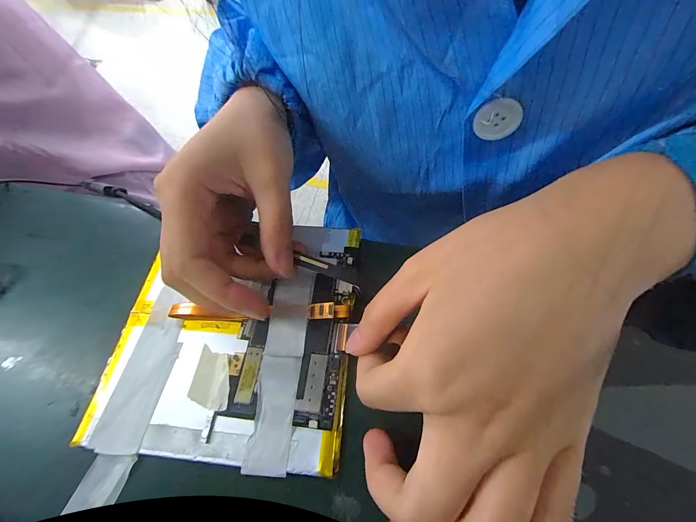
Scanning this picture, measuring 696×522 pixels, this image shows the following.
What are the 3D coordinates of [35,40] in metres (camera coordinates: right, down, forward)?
(-0.472, -0.333, 0.453)

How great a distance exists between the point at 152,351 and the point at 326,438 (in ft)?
0.333

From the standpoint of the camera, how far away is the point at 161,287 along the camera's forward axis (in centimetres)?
17.5

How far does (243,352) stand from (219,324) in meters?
0.023

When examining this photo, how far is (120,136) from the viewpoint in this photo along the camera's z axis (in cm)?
50.5

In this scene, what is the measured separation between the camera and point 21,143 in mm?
401

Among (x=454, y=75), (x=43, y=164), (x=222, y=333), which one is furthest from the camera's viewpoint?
(x=43, y=164)

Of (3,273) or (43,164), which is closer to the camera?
(3,273)

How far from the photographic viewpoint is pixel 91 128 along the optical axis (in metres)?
0.480

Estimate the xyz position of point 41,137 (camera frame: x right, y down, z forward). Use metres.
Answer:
(-0.435, -0.175, 0.426)

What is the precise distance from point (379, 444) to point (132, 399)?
0.121 meters

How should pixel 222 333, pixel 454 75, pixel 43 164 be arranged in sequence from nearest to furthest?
pixel 454 75
pixel 222 333
pixel 43 164

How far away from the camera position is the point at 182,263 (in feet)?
0.424

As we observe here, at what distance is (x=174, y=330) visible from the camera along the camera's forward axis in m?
0.164

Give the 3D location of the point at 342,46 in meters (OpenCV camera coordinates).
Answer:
(-0.003, -0.107, 0.150)

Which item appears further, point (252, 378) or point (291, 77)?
point (291, 77)

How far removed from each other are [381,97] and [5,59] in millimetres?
595

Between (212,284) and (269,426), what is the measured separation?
70 mm

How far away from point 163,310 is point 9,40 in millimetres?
574

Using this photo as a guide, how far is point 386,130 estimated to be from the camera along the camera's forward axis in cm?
17.2

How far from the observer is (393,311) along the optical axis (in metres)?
0.123

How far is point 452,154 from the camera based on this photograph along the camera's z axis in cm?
16.9

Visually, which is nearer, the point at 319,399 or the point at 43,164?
the point at 319,399
